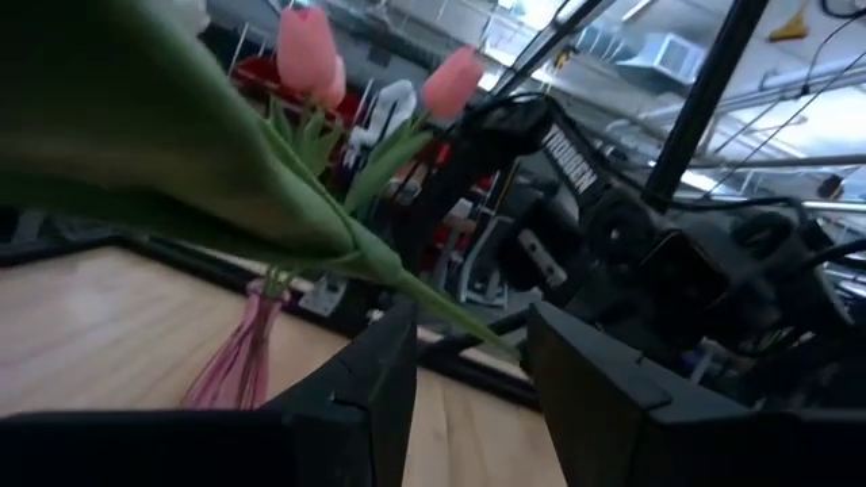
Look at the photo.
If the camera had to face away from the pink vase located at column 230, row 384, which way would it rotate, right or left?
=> right
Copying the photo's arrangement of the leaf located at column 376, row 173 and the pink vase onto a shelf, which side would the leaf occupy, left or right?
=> right
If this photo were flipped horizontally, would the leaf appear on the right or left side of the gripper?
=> right
